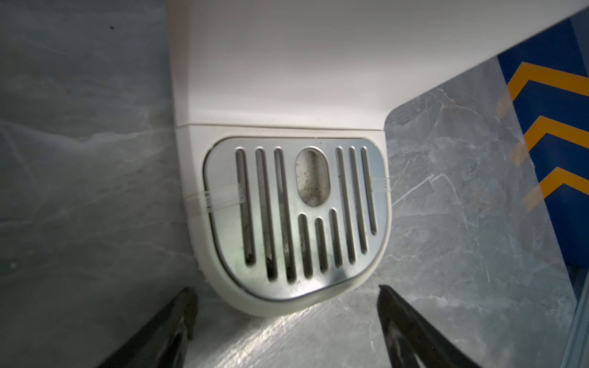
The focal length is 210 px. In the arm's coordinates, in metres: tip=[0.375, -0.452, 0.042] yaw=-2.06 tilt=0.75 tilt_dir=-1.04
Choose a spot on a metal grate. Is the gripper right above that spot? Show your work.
Metal grate: at (296, 217)
Spot straight below the gripper: (288, 297)
Gap right in the image ≈ 0.002 m
Gap up in the image ≈ 0.035 m
Image right, in the arm's axes = (cos(yaw), sin(yaw)) = (cos(-2.06), sin(-2.06)) = (-0.470, -0.883)
Image up, in the arm's axes = (-sin(yaw), cos(yaw)) = (0.883, -0.470)
Move = gap right × image right + gap up × image up = 0.002 × (-0.470, -0.883) + 0.035 × (0.883, -0.470) = (0.030, -0.018) m
Target = tip + move = (0.375, -0.452) + (0.030, -0.018) = (0.405, -0.470) m
Distance to move = √(0.030² + (-0.018)²) = 0.035 m
Lined up (within 0.02 m)? 0.035 ≥ 0.02, so no
